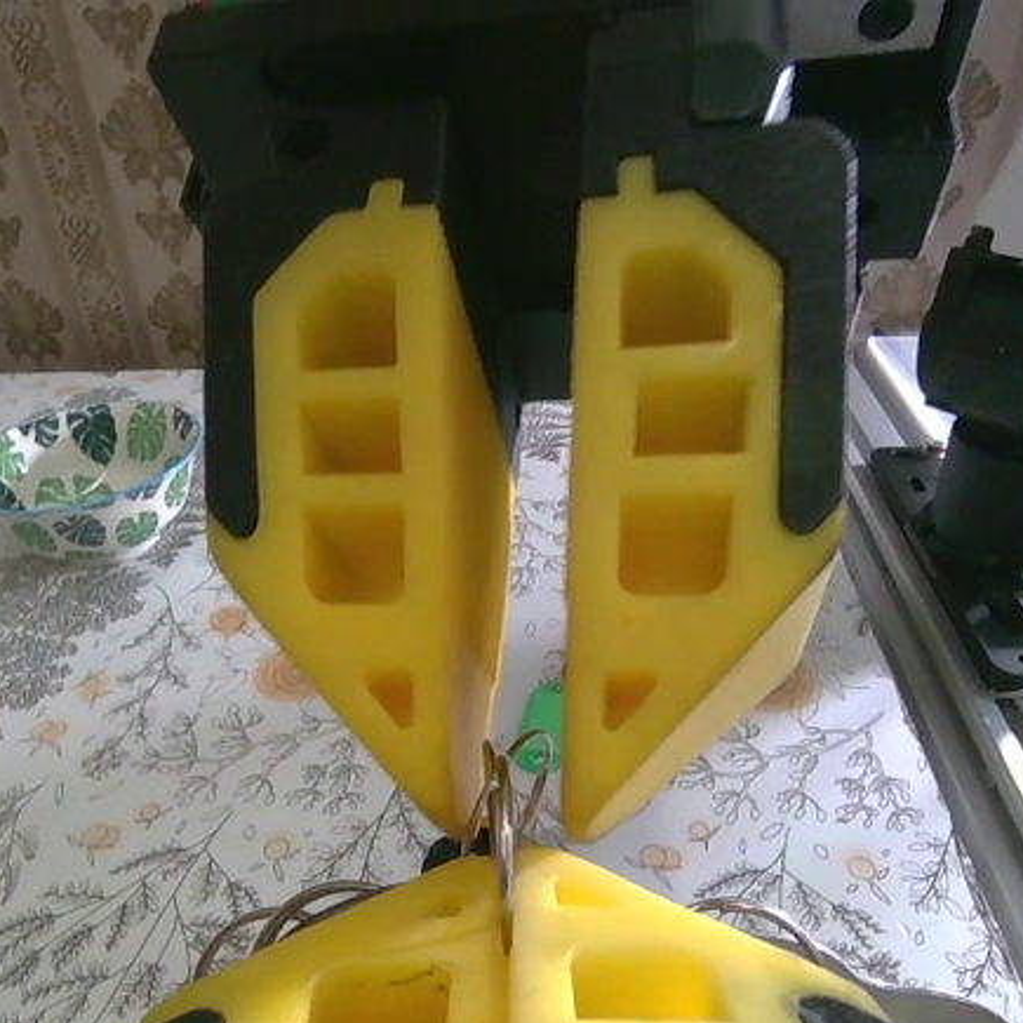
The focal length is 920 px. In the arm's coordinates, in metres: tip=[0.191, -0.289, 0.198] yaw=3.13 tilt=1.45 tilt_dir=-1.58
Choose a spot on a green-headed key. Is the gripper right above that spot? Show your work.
Green-headed key: pixel (544, 711)
Going straight down, the gripper lands: below the picture
Offset right in the picture: about 0.004 m
Offset up in the picture: about 0.222 m
Picture right, in the arm's axes = (cos(yaw), sin(yaw)) = (cos(3.13), sin(3.13)) = (-1.000, 0.012)
Picture up, in the arm's axes = (-sin(yaw), cos(yaw)) = (-0.012, -1.000)
Move = offset right * picture right + offset up * picture up = 0.004 * (-1.000, 0.012) + 0.222 * (-0.012, -1.000) = (-0.007, -0.222) m
Goal = tip + move = (0.191, -0.289) + (-0.007, -0.222) = (0.184, -0.511) m
Distance to move = sqrt((-0.007)^2 + (-0.222)^2) = 0.222 m
Lined up (within 0.02 m)? 0.222 >= 0.02, so no
